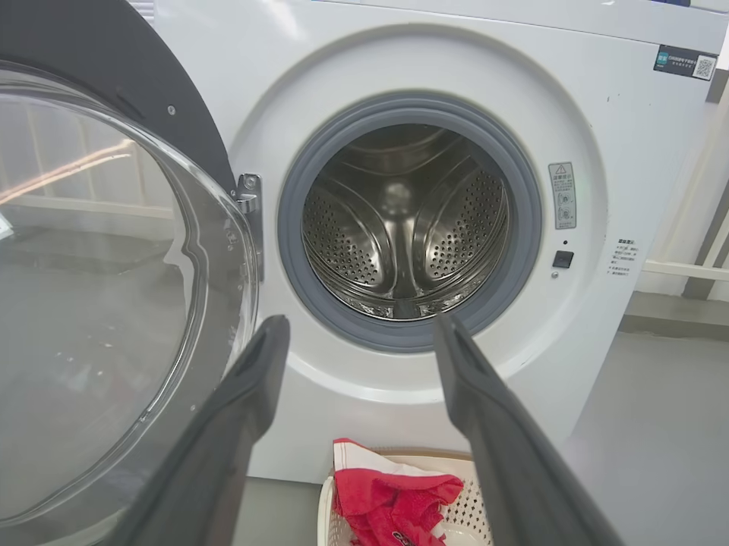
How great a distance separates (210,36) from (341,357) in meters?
0.424

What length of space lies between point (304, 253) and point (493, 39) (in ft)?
1.049

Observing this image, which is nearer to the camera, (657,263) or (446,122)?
(446,122)

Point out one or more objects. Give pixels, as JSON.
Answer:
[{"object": "door", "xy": [26, 288]}]

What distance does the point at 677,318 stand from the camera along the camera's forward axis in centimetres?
131.7

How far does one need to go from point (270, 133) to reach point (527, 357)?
438 mm

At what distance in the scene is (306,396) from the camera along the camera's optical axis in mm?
545

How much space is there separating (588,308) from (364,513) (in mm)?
409

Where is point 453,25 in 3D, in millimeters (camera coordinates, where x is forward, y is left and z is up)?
(352, -88, 243)

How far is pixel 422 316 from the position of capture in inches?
20.70

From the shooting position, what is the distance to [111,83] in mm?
232

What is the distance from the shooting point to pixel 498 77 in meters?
0.381

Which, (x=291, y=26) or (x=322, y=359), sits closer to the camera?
(x=291, y=26)

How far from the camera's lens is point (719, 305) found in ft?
4.651

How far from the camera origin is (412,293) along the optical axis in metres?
0.534

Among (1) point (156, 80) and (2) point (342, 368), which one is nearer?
(1) point (156, 80)

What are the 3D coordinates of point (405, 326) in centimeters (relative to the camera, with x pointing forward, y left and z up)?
(53.3, -5.9, -7.7)

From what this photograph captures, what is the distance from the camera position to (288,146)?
1.388ft
